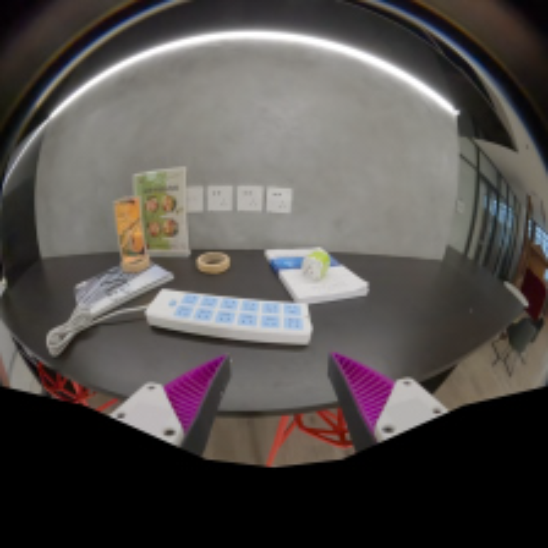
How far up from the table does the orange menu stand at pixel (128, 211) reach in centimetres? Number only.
21.4
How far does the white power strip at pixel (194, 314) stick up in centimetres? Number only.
3.9
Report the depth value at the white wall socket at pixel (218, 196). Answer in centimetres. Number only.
68.1
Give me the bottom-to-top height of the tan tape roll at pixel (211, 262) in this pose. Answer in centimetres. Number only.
2.8
